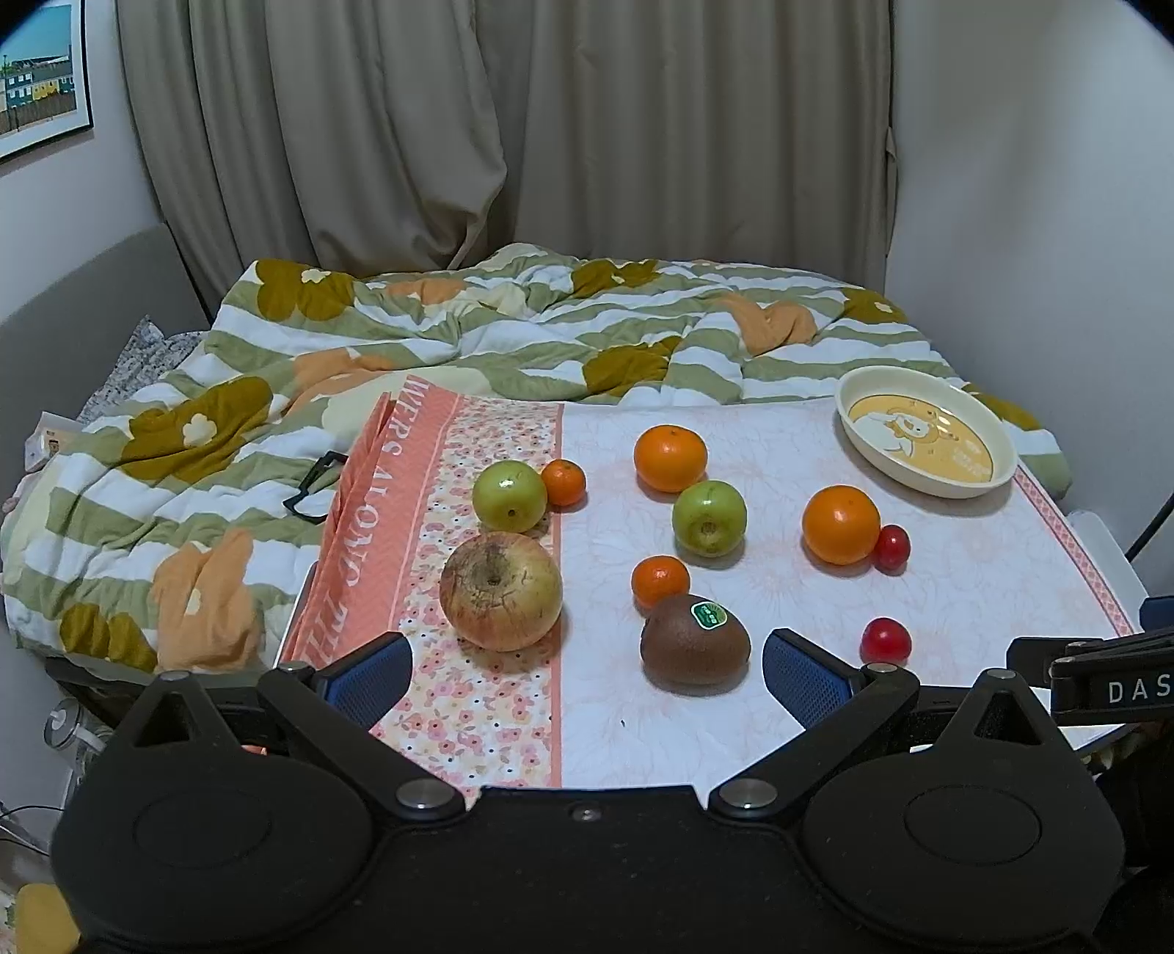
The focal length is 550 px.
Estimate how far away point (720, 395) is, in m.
0.83
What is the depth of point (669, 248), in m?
1.49
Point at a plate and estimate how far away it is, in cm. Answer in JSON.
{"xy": [923, 432], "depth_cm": 48.3}
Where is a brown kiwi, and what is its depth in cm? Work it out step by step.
Location: (690, 641)
Opposite edges: (640, 639), (748, 639)
Span in pixels = 748 - 640 = 108 px
Real span: about 6.3 cm
Depth = focal length * real span / span in pixels = 550 * 6.3 / 108 = 32.1 cm
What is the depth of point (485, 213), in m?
1.26
